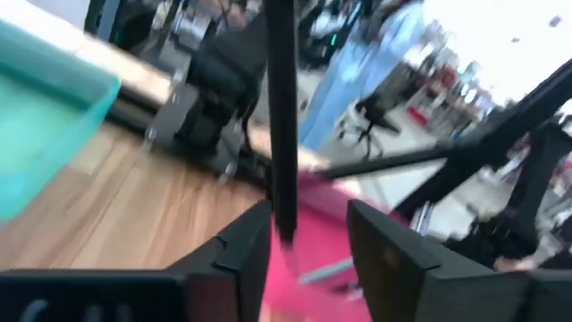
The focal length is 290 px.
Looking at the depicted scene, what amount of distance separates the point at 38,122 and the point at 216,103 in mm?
198

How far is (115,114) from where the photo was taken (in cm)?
38.1

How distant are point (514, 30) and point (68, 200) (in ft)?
15.752

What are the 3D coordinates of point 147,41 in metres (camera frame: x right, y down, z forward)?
(-1.022, -0.885, 2.082)

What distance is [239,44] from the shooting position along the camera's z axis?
1.166 feet

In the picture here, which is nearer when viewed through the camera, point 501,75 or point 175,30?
point 175,30

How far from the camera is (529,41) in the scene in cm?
356.5

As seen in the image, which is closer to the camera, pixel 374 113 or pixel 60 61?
pixel 60 61

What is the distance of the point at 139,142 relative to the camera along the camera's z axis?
388mm

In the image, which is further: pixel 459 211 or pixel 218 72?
pixel 459 211

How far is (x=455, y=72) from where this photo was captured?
13.051 feet

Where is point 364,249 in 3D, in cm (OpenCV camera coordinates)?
(2.3, 2.6, 8.8)

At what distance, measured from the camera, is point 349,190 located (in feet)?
1.545

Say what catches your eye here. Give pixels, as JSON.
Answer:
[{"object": "black pen", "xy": [281, 116]}]

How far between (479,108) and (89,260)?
4.773 m

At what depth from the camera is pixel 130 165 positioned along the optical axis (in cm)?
35.2

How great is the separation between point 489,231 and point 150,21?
2253 mm

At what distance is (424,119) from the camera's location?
14.138ft
